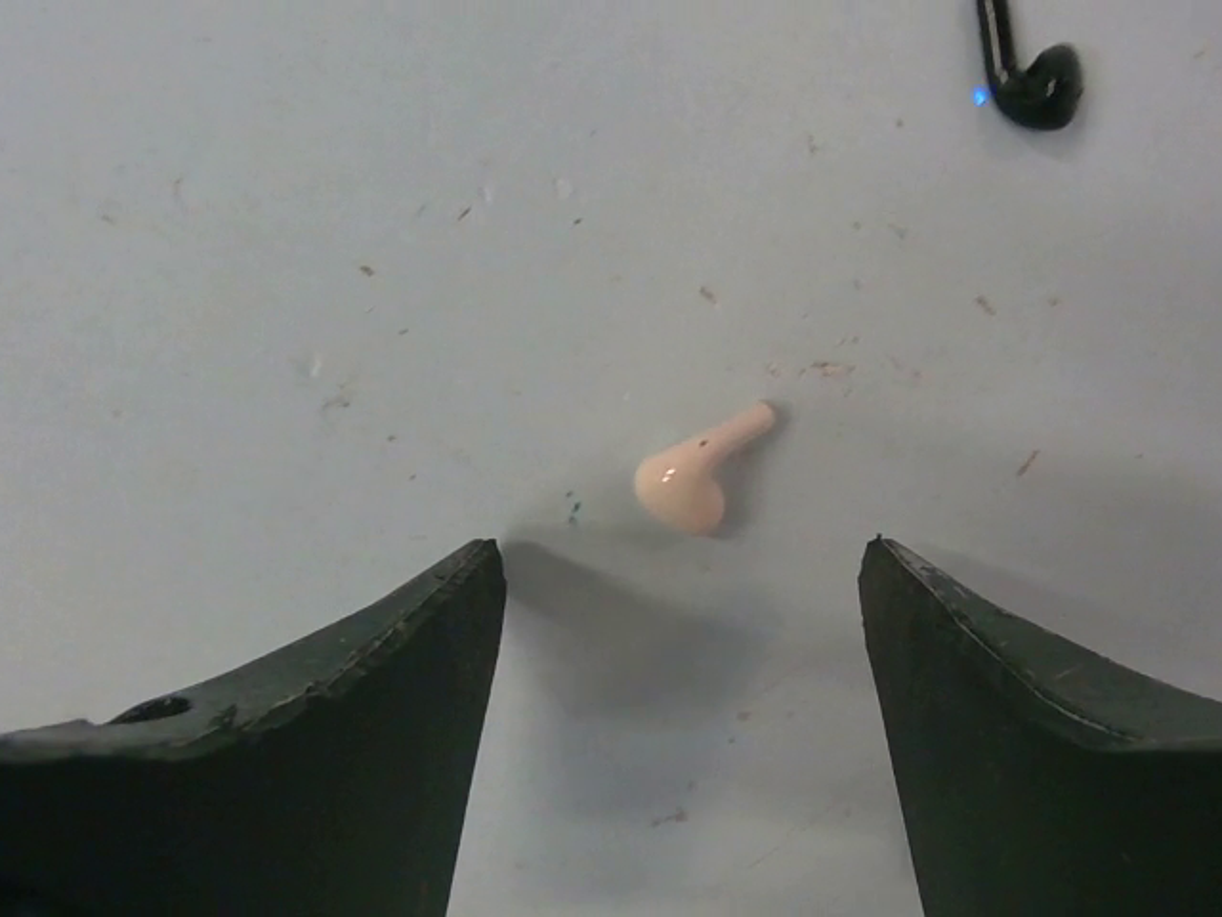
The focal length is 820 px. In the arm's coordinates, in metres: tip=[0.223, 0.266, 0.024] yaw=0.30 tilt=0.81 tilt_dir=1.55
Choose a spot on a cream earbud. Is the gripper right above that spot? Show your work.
Cream earbud: pixel (678, 491)
Spot straight below the gripper: (658, 540)
Gap right in the picture: about 0.004 m
Gap up in the picture: about 0.009 m
Picture right, in the arm's axes = (cos(yaw), sin(yaw)) = (cos(0.30), sin(0.30)) = (0.955, 0.296)
Picture up, in the arm's axes = (-sin(yaw), cos(yaw)) = (-0.296, 0.955)
Move = gap right * picture right + gap up * picture up = 0.004 * (0.955, 0.296) + 0.009 * (-0.296, 0.955) = (0.001, 0.010) m
New position = tip + move = (0.223, 0.266) + (0.001, 0.010) = (0.224, 0.276) m
Length of the move = sqrt(0.001^2 + 0.010^2) = 0.010 m
Lined up (within 0.02 m)? 0.010 < 0.02, so yes
